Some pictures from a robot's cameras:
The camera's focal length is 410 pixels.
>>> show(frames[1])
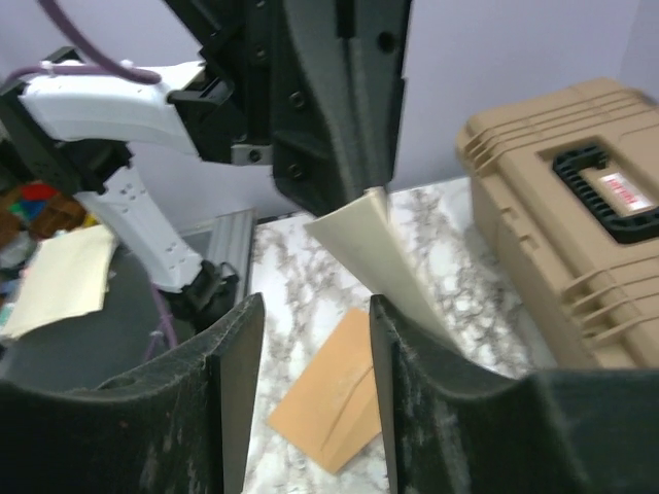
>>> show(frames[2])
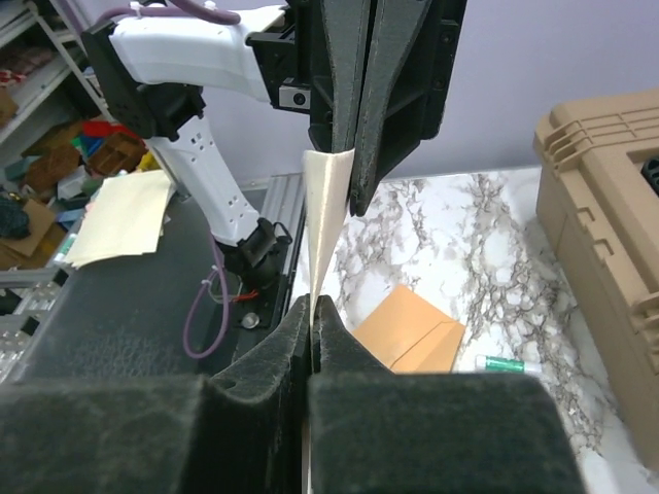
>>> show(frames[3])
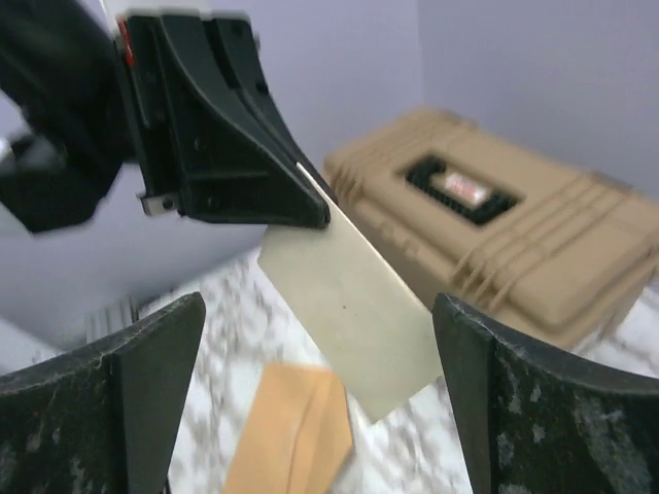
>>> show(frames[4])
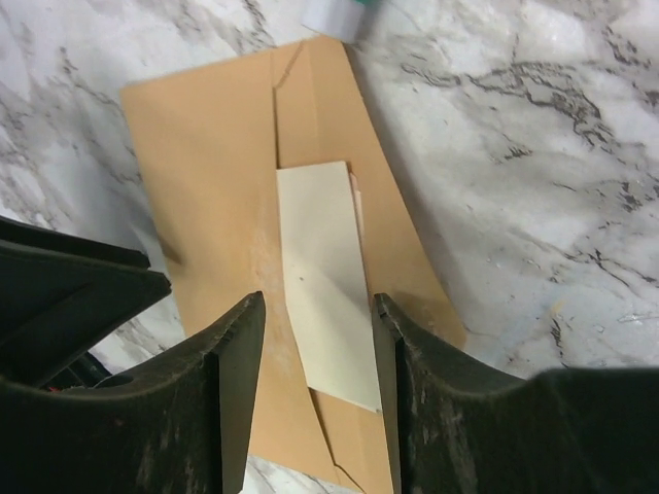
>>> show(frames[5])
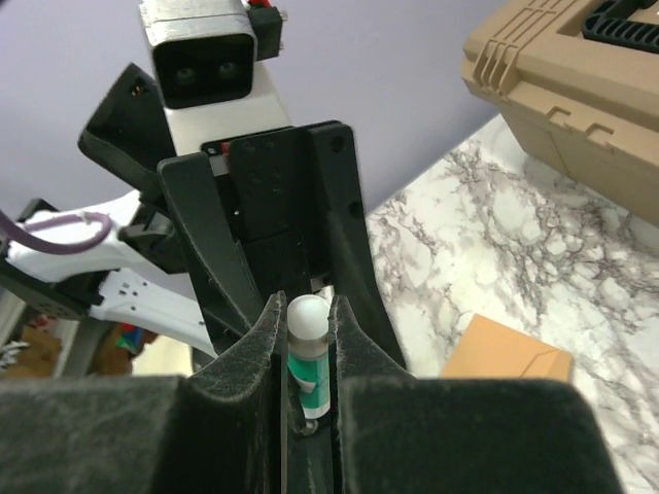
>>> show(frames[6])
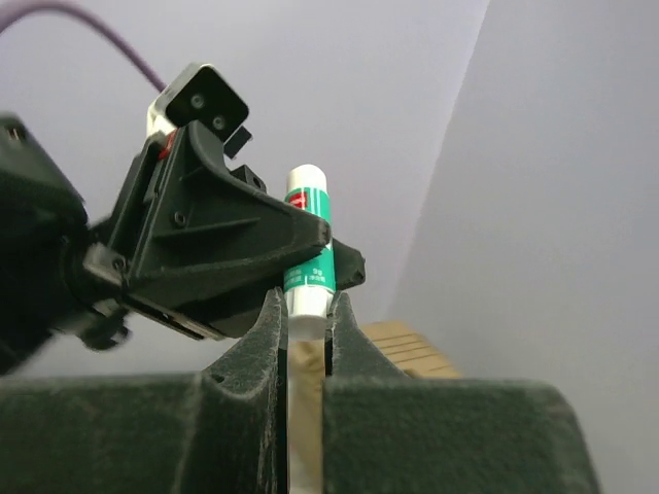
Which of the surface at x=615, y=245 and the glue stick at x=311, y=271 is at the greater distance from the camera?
the surface at x=615, y=245
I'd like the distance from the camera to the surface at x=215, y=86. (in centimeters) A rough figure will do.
around 24 centimetres
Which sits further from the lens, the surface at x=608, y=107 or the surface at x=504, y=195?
the surface at x=504, y=195
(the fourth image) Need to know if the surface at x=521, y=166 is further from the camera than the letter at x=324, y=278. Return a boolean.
false
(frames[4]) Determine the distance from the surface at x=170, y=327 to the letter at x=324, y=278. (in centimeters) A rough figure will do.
around 13 centimetres
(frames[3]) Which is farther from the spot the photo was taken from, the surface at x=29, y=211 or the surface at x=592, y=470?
the surface at x=29, y=211
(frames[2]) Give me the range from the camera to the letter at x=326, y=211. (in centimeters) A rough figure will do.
around 12 centimetres
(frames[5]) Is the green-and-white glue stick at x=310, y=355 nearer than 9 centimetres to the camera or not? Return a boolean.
false
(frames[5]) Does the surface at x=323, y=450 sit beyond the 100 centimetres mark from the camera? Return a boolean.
false
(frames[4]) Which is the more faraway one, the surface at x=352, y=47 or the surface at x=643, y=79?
the surface at x=352, y=47
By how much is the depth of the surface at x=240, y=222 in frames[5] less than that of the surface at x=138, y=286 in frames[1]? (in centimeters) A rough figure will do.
64 centimetres
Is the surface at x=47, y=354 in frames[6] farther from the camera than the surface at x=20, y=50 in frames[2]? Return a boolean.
false
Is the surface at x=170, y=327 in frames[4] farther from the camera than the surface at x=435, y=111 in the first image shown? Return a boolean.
false
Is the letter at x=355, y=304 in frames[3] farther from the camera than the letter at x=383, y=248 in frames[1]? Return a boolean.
true
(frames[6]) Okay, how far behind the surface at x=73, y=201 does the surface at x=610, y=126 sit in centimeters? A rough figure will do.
around 33 centimetres
